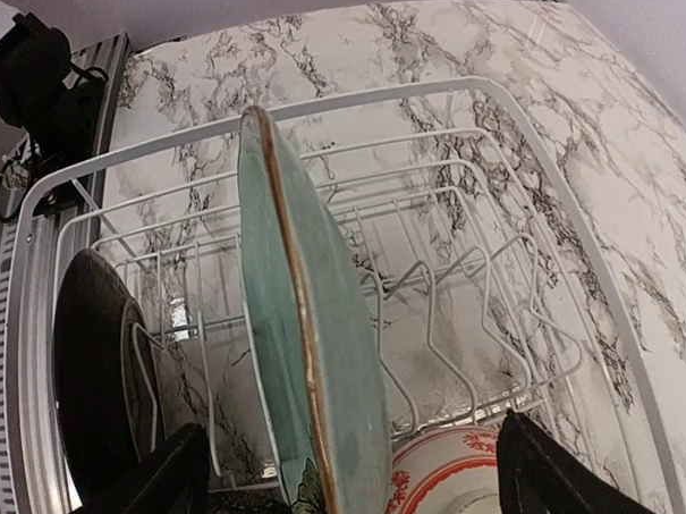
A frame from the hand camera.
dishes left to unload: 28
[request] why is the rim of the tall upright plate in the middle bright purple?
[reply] it isn't purple, the rim of that plate is brown.
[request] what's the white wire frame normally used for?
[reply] holding dishes while they dry
[request] how far is the hand from the teal plate @ <322, 353> at the finger tips
I need it in cm.
[reply] About 4.7 cm.
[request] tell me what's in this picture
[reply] a white wire rack on a marbled surface holds a pale teal plate with a brown rim, a dark round dish and a white dish with a red pattern, with two black gripper fingers at the bottom.
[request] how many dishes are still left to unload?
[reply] there are 28 dishes left to unload.
